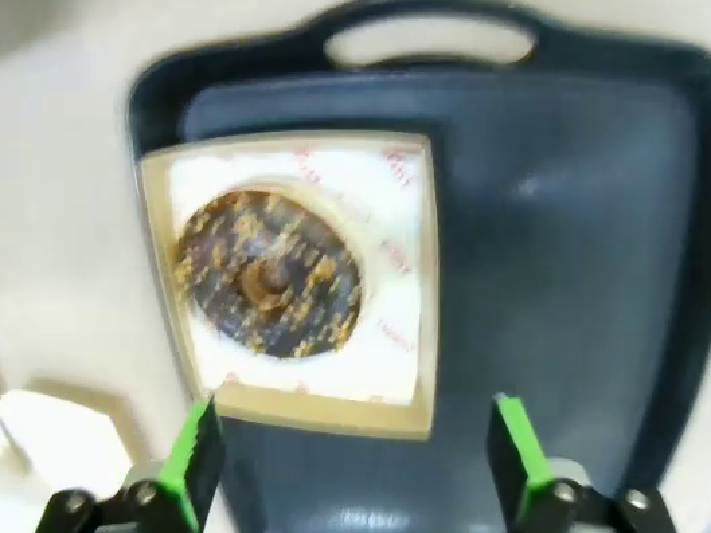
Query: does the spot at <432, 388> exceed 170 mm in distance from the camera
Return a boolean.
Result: True
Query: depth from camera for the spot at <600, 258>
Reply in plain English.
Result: The range from the camera to the spot at <600, 258> is 215 mm.
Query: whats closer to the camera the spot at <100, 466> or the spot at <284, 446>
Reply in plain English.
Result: Looking at the spot at <100, 466> and the spot at <284, 446>, the camera sits closer to the spot at <284, 446>.
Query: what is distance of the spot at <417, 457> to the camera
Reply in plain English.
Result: The z-distance from the camera to the spot at <417, 457> is 287 mm.
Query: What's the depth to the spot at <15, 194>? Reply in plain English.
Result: As far as I can tell, the spot at <15, 194> is 283 mm from the camera.
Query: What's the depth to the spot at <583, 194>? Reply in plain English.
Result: The spot at <583, 194> appears at a camera distance of 206 mm.
